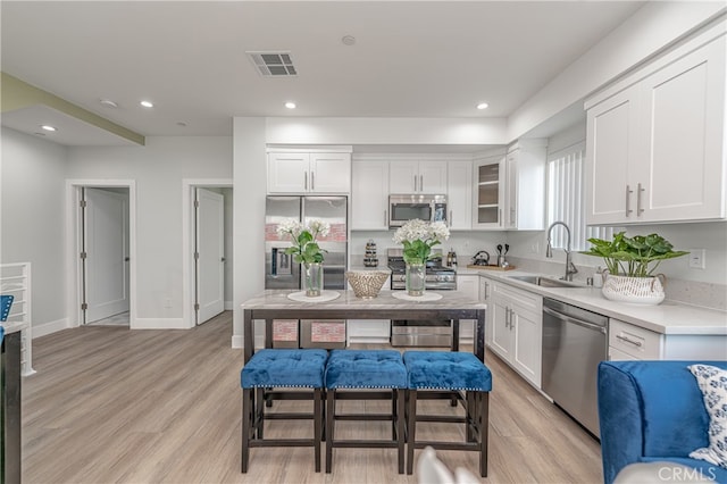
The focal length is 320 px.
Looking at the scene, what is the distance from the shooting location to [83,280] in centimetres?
461

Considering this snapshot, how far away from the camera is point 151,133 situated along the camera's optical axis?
14.4ft

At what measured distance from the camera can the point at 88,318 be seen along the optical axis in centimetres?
466

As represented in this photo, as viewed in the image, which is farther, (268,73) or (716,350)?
(268,73)

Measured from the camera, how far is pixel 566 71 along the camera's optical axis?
264 cm

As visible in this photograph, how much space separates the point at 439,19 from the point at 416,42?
26 cm

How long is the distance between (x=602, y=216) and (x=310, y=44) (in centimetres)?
246

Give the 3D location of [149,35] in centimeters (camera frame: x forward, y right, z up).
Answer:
(224, -151, 145)

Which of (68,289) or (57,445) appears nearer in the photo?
(57,445)

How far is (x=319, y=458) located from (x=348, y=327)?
84.2 inches

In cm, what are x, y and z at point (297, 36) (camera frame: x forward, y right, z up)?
(225, -47, 145)

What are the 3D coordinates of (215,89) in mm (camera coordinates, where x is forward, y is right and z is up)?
(3041, -1412, 1455)

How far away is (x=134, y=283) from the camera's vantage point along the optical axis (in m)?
4.51

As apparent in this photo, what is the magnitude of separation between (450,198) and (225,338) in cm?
347

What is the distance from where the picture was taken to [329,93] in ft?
10.3

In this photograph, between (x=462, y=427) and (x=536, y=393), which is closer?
(x=462, y=427)

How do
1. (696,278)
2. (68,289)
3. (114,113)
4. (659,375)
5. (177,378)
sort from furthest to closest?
(68,289)
(114,113)
(177,378)
(696,278)
(659,375)

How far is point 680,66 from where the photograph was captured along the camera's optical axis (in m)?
1.74

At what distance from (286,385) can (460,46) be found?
2.57 meters

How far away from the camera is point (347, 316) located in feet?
6.53

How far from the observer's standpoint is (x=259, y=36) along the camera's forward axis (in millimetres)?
2254

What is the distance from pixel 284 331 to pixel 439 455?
6.77 ft

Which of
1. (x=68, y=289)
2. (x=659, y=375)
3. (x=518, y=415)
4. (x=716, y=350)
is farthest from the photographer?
(x=68, y=289)
